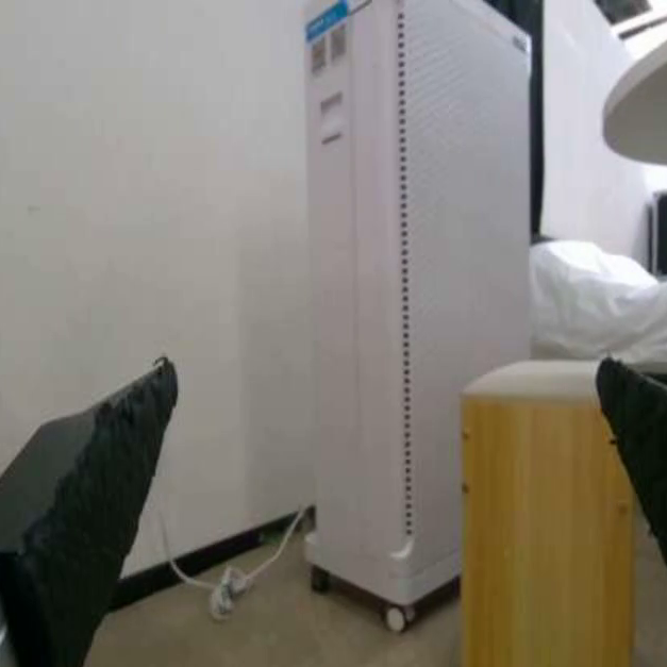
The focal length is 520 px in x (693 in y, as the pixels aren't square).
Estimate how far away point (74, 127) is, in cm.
106.8
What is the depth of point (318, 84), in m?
1.110
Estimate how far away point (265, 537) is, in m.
1.439
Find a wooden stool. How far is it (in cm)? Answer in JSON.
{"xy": [547, 583], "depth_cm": 69.1}
